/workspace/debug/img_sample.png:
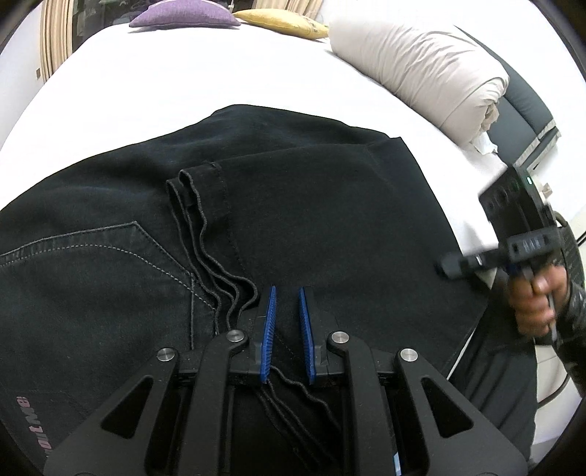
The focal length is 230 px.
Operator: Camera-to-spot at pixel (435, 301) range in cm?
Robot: about 16.0 centimeters
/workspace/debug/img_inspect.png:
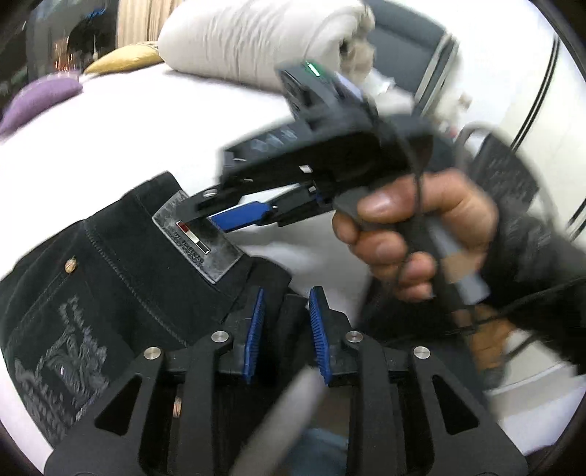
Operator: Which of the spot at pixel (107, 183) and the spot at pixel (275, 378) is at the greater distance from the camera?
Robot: the spot at pixel (107, 183)
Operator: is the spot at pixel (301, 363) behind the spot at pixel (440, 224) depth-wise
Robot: yes
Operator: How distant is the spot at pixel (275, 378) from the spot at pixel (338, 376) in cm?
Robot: about 10.9 centimeters
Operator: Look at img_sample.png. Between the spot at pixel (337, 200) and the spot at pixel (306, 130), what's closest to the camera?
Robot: the spot at pixel (337, 200)
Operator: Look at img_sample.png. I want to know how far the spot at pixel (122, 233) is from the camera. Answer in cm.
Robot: about 11.2 centimeters
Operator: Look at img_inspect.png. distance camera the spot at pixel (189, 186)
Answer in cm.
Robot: about 26.5 centimeters
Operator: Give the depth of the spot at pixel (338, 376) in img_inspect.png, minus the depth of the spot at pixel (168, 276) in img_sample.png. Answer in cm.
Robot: -4.8 centimeters
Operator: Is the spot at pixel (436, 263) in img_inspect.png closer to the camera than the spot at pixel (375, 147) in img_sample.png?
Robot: yes
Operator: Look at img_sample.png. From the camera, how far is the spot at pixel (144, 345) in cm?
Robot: about 8.8 centimeters
